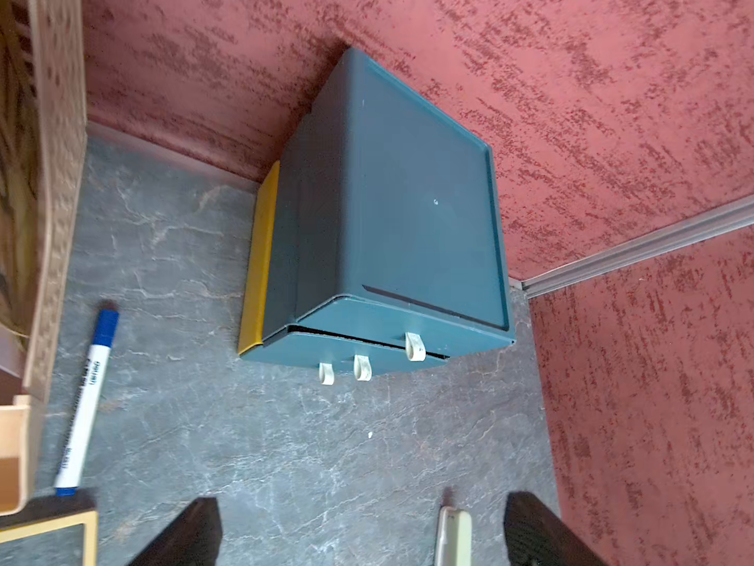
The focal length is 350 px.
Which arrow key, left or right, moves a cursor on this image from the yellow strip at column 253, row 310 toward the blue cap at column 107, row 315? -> left
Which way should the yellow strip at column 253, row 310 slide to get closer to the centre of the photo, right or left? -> right
